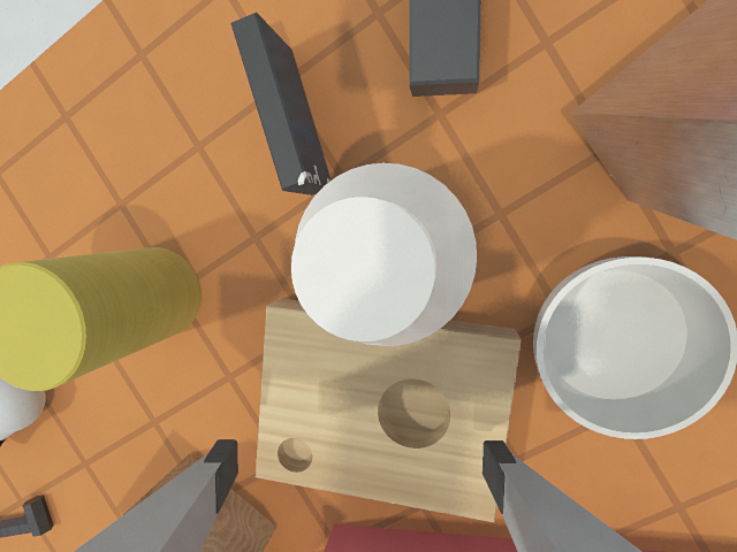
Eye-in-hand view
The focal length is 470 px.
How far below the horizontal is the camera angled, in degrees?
78
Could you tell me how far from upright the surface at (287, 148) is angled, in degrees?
90
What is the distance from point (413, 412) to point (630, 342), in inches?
4
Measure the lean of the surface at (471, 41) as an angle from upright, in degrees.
88
